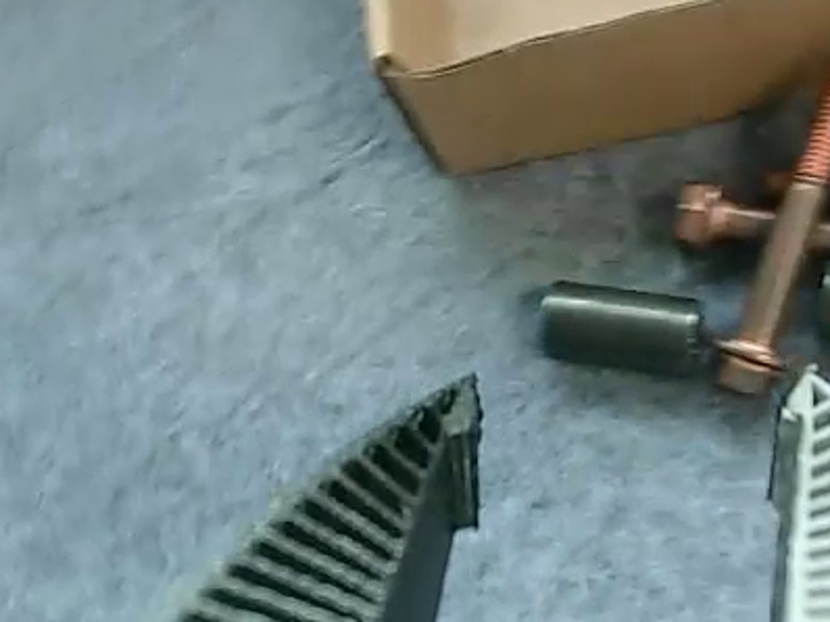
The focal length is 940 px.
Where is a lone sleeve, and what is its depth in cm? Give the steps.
Location: (620, 328)
Edge pixels: (542, 318), (709, 341)
Size in the image = sqrt((709 - 542)**2 + (341 - 318)**2) = 169 px
Actual size ~ 3.7 cm
Distance from the camera = focal length * actual size / size in the image = 940 * 3.7 / 169 = 20.6 cm
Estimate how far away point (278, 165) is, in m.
0.255
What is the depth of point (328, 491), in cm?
10.5
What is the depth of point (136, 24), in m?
0.286
